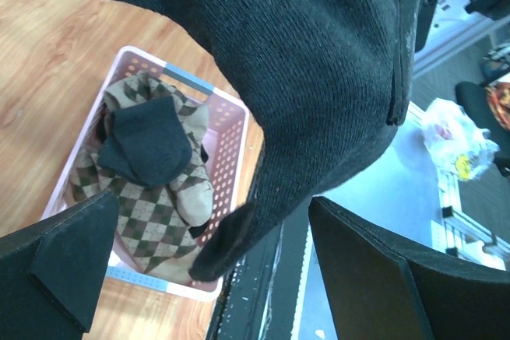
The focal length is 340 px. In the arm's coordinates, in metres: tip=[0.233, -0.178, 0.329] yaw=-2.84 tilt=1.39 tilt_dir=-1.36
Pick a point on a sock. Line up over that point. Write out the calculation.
Sock: at (304, 51)
Spot straight below the gripper: (100, 283)
Error right in the image: about 0.001 m
Error up in the image: about 0.028 m
Image right, in the arm's axes = (cos(yaw), sin(yaw)) = (cos(-2.84), sin(-2.84)) = (-0.955, -0.297)
Image up, in the arm's axes = (-sin(yaw), cos(yaw)) = (0.297, -0.955)
Move = error right * image right + error up * image up = 0.001 * (-0.955, -0.297) + 0.028 * (0.297, -0.955) = (0.007, -0.027) m
New position = tip + move = (0.233, -0.178) + (0.007, -0.027) = (0.240, -0.205) m
Distance to move = sqrt(0.007^2 + (-0.027)^2) = 0.028 m
Already lined up (within 0.02 m)? 0.028 >= 0.02, so no
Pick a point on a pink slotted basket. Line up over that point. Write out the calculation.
Pink slotted basket: at (224, 141)
Spot straight below the gripper: (100, 283)
Error right in the image: about 0.152 m
Error up in the image: about 0.225 m
Image right, in the arm's axes = (cos(yaw), sin(yaw)) = (cos(-2.84), sin(-2.84)) = (-0.955, -0.297)
Image up, in the arm's axes = (-sin(yaw), cos(yaw)) = (0.297, -0.955)
Move = error right * image right + error up * image up = 0.152 * (-0.955, -0.297) + 0.225 * (0.297, -0.955) = (-0.078, -0.260) m
New position = tip + move = (0.233, -0.178) + (-0.078, -0.260) = (0.155, -0.438) m
Distance to move = sqrt((-0.078)^2 + (-0.260)^2) = 0.271 m
Already lined up (within 0.02 m)? 0.271 >= 0.02, so no
